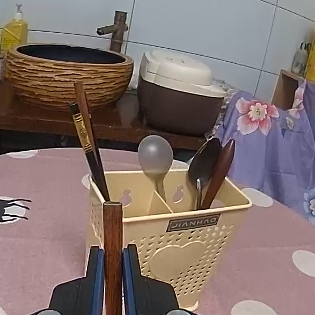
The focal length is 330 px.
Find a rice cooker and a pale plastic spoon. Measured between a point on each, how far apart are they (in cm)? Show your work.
Rice cooker: pixel (179, 90), depth ≈ 77.7 cm
Pale plastic spoon: pixel (156, 154), depth ≈ 30.6 cm
Gap across the image ≈ 21.7 cm
Depth gap = 77.7 − 30.6 = 47.1 cm
Straight-line distance = √(gap across the image² + depth gap²) = √(21.7² + 47.1²) = 51.9 cm
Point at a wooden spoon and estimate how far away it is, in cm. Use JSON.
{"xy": [220, 172], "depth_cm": 31.8}
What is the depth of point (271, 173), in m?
0.861
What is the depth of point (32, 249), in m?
0.406
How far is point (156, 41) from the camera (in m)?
1.182
